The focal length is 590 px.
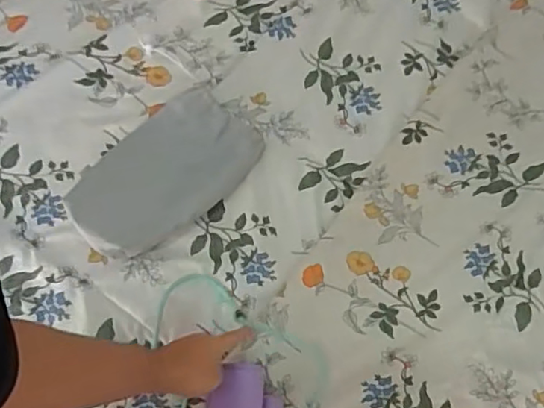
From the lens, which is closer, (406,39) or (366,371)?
(366,371)

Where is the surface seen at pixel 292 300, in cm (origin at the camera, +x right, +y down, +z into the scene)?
(3.1, 14.0, 84.0)

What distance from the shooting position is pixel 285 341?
2.705 feet

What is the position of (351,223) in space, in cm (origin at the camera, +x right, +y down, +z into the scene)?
(12.2, 3.1, 88.9)

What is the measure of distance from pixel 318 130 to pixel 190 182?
228mm

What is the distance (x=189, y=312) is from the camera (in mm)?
848

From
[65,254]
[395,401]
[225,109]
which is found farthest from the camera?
[225,109]

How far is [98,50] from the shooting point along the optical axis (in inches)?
38.98

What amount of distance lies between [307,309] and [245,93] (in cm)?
37.2

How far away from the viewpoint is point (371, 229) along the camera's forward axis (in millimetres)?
885

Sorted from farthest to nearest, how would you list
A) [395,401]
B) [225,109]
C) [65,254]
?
[225,109], [65,254], [395,401]

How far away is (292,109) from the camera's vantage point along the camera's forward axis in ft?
3.189

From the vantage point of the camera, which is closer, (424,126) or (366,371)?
(366,371)

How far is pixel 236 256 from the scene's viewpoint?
876mm

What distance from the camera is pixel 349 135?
95.7 centimetres

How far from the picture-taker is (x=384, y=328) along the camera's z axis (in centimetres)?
82.8

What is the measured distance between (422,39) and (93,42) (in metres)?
0.545

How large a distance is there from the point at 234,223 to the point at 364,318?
241mm

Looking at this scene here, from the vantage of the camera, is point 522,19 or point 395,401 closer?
point 395,401

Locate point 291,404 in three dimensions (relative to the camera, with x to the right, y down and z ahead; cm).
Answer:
(2.7, 28.0, 80.0)

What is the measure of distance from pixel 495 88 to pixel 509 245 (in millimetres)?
266

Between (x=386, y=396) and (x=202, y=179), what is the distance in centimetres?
40.8

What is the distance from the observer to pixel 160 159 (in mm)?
897
